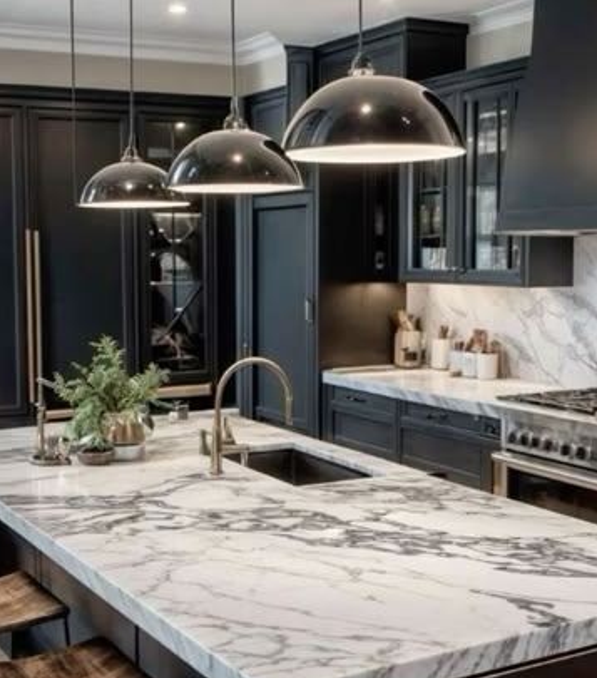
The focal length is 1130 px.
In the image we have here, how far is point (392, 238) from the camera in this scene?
20.5 ft

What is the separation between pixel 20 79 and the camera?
5.97 m

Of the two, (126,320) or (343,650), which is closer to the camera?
(343,650)

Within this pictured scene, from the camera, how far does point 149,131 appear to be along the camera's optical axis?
617 centimetres

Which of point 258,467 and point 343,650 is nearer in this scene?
point 343,650

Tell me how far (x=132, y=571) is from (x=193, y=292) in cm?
399

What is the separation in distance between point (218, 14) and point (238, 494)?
3151 mm

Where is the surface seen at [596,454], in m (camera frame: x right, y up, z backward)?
(1.16, -0.46, -4.54)

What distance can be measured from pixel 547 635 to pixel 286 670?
0.56 m

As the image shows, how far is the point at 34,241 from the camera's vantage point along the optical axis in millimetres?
5776

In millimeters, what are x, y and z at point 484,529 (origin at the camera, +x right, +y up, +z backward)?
(480, -497, -2961)

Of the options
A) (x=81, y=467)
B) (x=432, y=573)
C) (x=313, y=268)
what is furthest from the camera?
(x=313, y=268)

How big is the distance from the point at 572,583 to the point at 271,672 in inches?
33.0

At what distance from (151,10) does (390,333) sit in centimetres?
214

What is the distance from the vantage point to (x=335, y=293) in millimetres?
6093

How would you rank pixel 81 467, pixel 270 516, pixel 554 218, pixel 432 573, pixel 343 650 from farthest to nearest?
pixel 554 218 > pixel 81 467 > pixel 270 516 > pixel 432 573 > pixel 343 650

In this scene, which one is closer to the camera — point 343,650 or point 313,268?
point 343,650

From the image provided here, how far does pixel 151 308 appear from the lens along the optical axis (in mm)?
6250

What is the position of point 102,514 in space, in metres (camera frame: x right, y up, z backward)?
(-0.54, -0.49, -3.09)

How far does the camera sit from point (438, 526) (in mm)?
2989

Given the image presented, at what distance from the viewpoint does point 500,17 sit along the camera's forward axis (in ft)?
18.7

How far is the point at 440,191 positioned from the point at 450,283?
0.46 metres

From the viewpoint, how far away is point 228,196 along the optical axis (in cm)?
659
